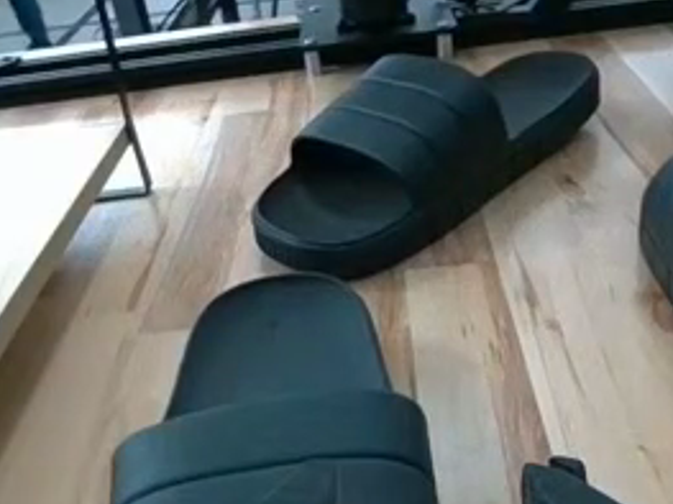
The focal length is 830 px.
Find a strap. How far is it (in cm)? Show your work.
Position in the image: (415, 124)
Opposite edges: (332, 102), (506, 155)
Apparent size = sqrt((506 - 332)^2 + (155 - 102)^2) = 182 px
True size ≈ 9.7 cm
Depth = focal length * true size / apparent size = 830 * 9.7 / 182 = 44.2 cm
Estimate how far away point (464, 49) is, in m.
0.682
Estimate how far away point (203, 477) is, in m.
0.223
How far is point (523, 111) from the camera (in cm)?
48.5
